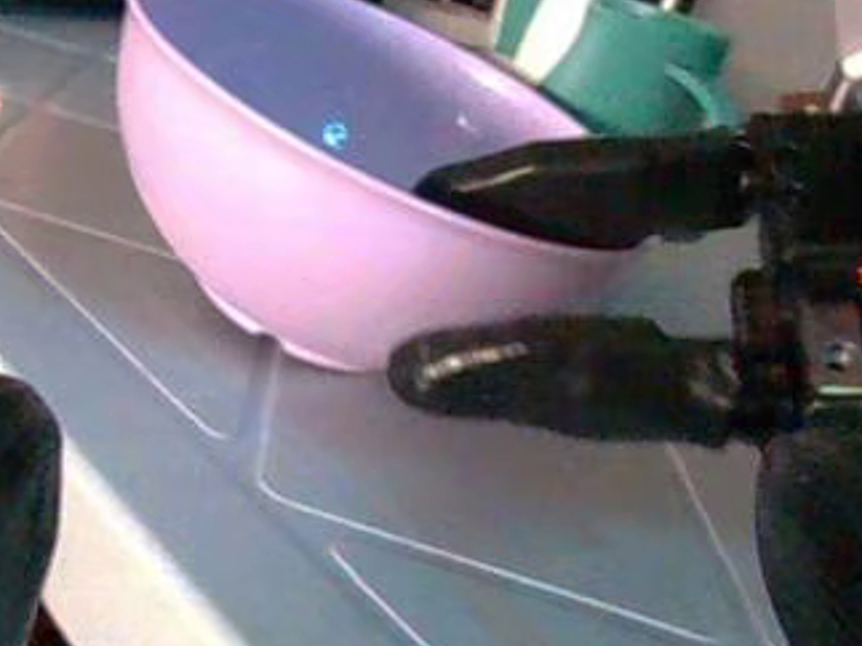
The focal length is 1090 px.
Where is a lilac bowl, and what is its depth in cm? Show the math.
Position in the image: (332, 262)
Edge pixels: (119, 76), (577, 300)
Span in the image = sqrt((577 - 119)^2 + (300 - 76)^2) = 510 px
Actual span ≈ 11.3 cm
Depth = focal length * actual span / span in the image = 1090 * 11.3 / 510 = 24.2 cm
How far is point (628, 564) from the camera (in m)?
0.22
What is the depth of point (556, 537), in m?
0.22
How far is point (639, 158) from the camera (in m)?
0.24
